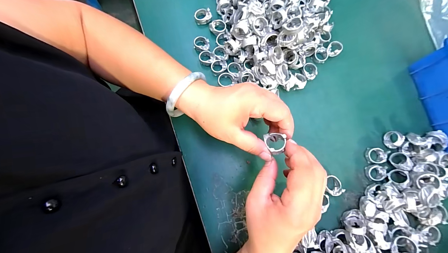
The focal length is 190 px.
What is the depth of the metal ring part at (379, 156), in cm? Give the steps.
Opposite edges: (365, 154), (387, 156)
True span ≈ 3.6 cm
Span in pixels = √((387 − 365)² + (156 − 154)²) = 22 px
Depth = focal length × true span / span in pixels = 190 × 3.6 / 22 = 31.1 cm
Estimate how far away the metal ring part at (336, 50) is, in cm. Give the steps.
Opposite edges: (327, 48), (343, 48)
True span ≈ 2.8 cm
Span in pixels = 343 − 327 = 16 px
Depth = focal length × true span / span in pixels = 190 × 2.8 / 16 = 33.2 cm
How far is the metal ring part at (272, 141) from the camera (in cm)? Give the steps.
Opposite edges: (263, 139), (286, 139)
True span ≈ 2.6 cm
Span in pixels = 286 − 263 = 23 px
Depth = focal length × true span / span in pixels = 190 × 2.6 / 23 = 21.5 cm
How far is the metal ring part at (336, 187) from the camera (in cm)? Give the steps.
Opposite edges: (333, 175), (333, 196)
True span ≈ 3.2 cm
Span in pixels = 196 − 175 = 21 px
Depth = focal length × true span / span in pixels = 190 × 3.2 / 21 = 29.0 cm
